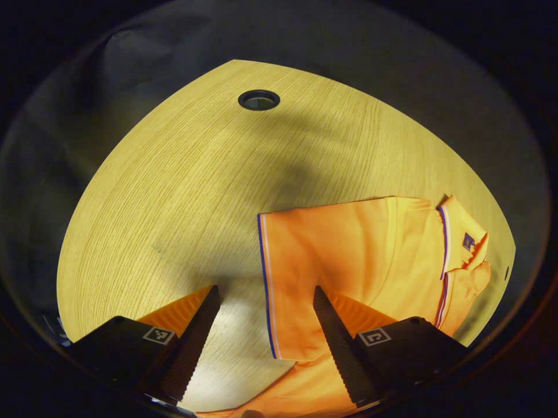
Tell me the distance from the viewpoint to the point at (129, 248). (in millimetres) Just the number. 132
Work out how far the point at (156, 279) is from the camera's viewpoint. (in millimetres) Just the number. 127
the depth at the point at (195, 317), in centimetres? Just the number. 9.0
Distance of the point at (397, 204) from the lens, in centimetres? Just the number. 17.5
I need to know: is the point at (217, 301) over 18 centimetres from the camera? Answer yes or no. No
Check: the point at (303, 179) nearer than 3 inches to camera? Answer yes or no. No
